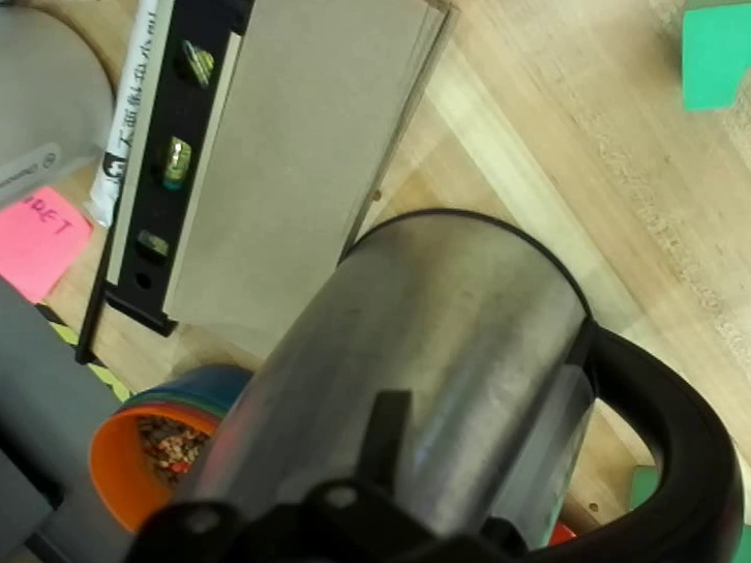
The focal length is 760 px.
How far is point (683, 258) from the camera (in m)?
0.37
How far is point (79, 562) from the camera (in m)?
2.50
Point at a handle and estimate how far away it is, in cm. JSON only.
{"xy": [663, 551], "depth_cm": 23.3}
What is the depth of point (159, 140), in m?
0.40
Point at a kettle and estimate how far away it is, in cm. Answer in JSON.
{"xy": [447, 321], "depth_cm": 31.7}
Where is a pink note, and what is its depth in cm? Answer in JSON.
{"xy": [29, 240], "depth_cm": 47.3}
